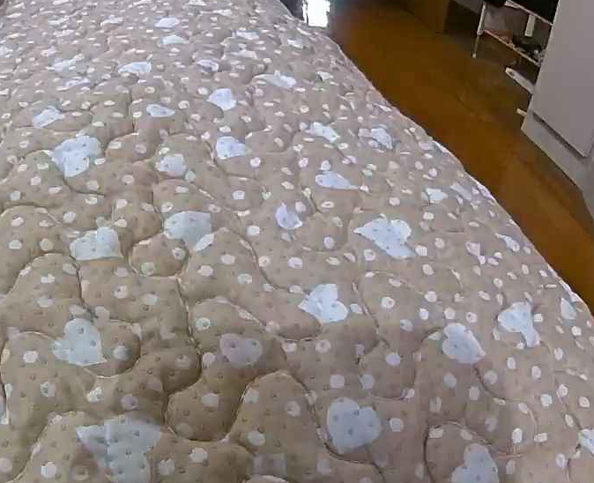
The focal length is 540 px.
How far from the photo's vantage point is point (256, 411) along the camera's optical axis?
0.367 feet

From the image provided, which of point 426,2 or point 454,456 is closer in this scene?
point 454,456

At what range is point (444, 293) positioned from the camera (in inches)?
5.89

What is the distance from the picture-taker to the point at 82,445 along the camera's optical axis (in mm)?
98

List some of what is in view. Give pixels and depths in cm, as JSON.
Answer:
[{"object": "wooden floor", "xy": [545, 201], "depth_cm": 129.1}]

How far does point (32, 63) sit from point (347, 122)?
15.3cm

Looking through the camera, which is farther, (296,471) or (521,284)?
(521,284)

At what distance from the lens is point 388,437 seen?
113mm

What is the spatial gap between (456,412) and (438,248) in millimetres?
57

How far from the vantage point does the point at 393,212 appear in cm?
17.1

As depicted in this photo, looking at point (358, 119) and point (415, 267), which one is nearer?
point (415, 267)

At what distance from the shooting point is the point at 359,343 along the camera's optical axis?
0.130 m

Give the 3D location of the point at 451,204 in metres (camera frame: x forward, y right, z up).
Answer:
(0.185, 0.054, 0.015)

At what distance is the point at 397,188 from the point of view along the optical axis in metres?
0.183

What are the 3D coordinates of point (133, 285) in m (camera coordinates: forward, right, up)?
(0.130, -0.041, -0.010)

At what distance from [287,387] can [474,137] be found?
1507 mm

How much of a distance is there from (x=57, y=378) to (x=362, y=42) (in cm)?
204.8

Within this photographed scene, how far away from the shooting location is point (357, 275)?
5.77 inches
